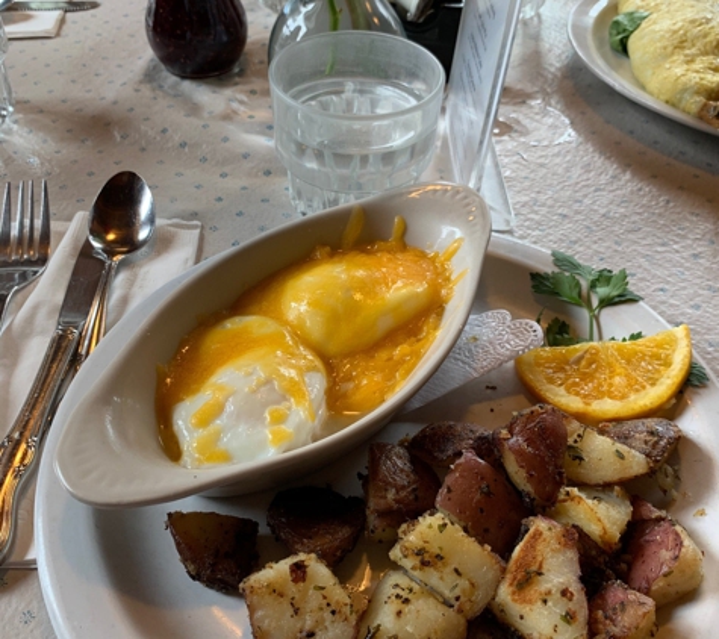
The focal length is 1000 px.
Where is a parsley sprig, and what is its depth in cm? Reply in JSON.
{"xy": [591, 300], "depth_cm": 44.0}
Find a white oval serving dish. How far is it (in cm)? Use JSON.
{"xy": [135, 353], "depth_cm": 37.0}
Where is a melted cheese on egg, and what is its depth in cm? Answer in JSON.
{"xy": [303, 352], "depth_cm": 39.9}
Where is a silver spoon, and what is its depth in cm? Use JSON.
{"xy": [117, 240], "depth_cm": 47.9}
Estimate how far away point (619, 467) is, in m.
0.358
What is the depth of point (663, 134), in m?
0.582
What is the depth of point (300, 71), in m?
0.509
